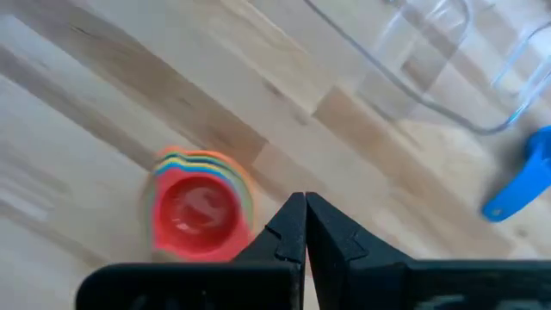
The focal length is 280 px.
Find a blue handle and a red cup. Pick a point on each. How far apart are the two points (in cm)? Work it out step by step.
Blue handle: at (530, 182), depth ≈ 29.7 cm
Red cup: at (201, 232), depth ≈ 20.7 cm
Difference across the image ≈ 32.9 cm
Depth difference = 29.7 - 20.7 = 9.0 cm
Straight-line distance = sqrt(difference across the image^2 + depth difference^2) = sqrt(32.9^2 + 9.0^2) = 34.1 cm
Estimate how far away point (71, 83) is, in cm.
23.4
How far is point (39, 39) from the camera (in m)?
0.23
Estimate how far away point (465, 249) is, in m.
0.31
